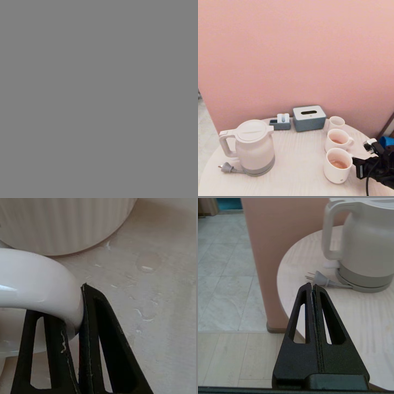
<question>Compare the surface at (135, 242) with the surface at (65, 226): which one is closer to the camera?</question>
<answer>the surface at (65, 226)</answer>
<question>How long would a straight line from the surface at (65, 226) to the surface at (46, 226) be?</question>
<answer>0.9 cm</answer>
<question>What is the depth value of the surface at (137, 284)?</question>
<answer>16.4 cm</answer>
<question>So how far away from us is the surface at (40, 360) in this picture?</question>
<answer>14.2 cm</answer>
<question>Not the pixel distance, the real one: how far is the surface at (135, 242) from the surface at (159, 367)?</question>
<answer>6.4 cm</answer>
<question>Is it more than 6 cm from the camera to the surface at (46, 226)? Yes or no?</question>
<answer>yes</answer>
